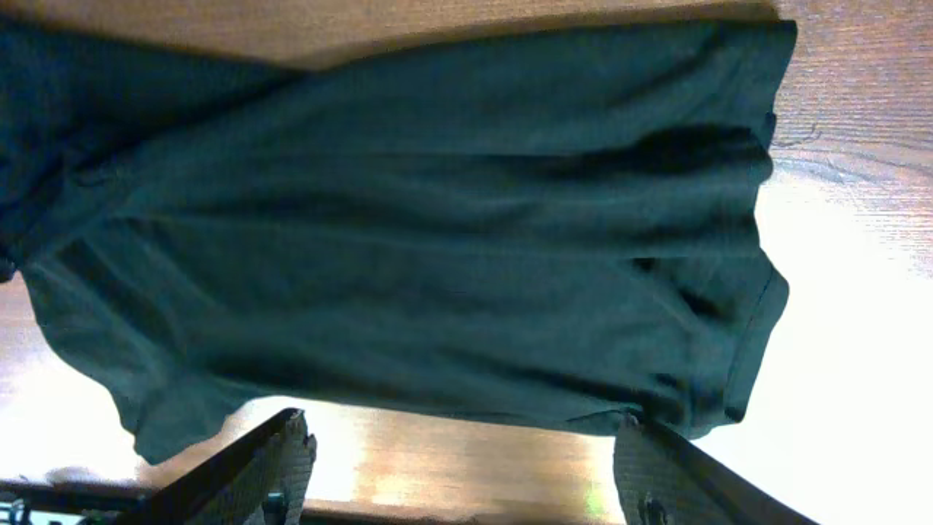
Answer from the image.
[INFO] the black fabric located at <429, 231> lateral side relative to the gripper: Left.
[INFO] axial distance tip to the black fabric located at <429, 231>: 225 millimeters.
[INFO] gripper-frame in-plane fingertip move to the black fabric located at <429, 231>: Left by 24 millimeters / down by 43 millimeters.
